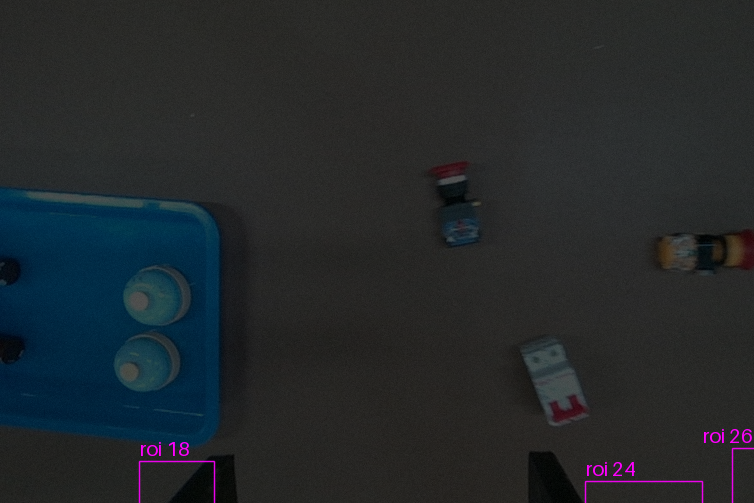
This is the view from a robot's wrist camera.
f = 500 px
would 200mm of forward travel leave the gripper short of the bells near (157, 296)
yep

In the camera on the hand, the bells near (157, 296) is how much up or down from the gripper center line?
up: 5mm

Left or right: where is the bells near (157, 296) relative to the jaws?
left

